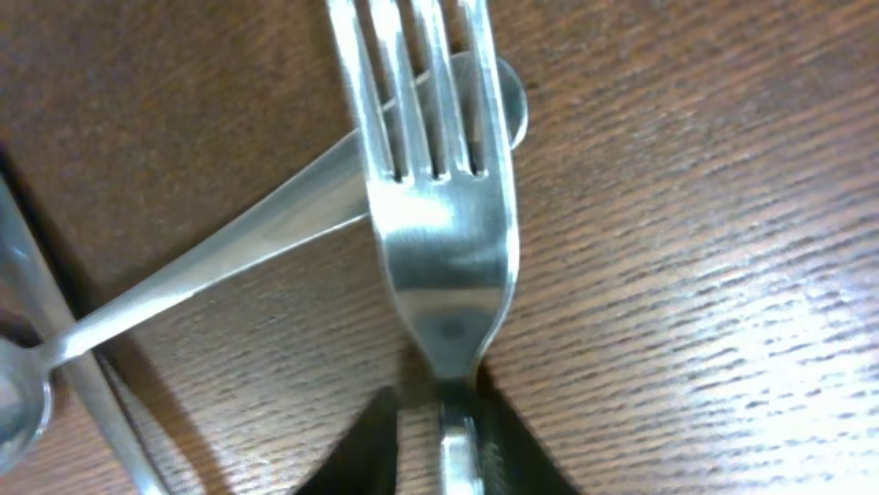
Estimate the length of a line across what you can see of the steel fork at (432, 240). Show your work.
Actual size ≈ 2.6 cm
Endpoints: (381, 251), (517, 223)
Size in pixels = √((517 - 381)² + (251 - 223)²) = 139 px
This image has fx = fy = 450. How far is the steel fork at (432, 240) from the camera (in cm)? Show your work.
Depth = focal length · actual size / size in pixels = 450 · 2.6 / 139 = 8.4 cm
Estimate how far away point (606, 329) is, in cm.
8.8
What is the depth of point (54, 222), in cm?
10.0
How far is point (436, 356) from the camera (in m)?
0.091
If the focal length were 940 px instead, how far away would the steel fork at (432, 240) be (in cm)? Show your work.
Depth = focal length · actual size / size in pixels = 940 · 2.6 / 139 = 17.6 cm
